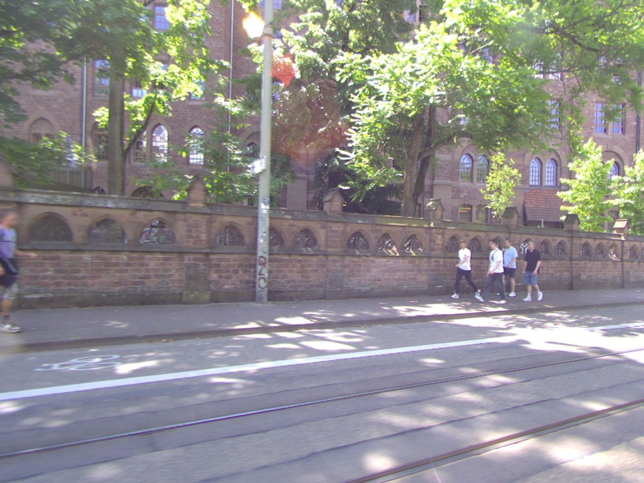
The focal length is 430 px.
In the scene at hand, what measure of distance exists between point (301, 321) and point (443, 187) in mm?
23812

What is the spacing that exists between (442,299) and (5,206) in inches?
394

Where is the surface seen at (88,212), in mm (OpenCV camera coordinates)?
(-4695, -565, 9157)

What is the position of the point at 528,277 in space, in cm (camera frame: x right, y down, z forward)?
(632, 105, 1270)

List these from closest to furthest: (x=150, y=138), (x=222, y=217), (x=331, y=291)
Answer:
(x=222, y=217), (x=331, y=291), (x=150, y=138)

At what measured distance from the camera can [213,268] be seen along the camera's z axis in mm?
10254

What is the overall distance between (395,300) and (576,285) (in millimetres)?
9193

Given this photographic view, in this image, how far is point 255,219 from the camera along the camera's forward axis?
10664 millimetres

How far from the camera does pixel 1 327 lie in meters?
7.18

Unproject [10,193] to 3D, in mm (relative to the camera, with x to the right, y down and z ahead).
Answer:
(-5801, -869, 8605)

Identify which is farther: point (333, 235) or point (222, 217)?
point (333, 235)

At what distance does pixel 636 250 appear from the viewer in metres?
20.8

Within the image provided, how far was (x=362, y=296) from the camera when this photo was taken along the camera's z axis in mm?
11722

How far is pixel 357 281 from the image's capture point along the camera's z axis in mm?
11940

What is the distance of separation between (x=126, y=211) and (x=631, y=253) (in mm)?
20057

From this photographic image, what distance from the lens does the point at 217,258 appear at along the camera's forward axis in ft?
33.8

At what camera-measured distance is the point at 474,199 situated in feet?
99.3

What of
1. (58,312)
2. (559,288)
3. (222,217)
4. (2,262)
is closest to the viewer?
(2,262)

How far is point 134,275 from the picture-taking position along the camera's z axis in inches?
376

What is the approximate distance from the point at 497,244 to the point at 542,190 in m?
21.6

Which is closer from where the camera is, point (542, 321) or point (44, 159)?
point (542, 321)

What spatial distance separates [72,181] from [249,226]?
12.1 metres

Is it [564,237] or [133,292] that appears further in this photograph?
[564,237]
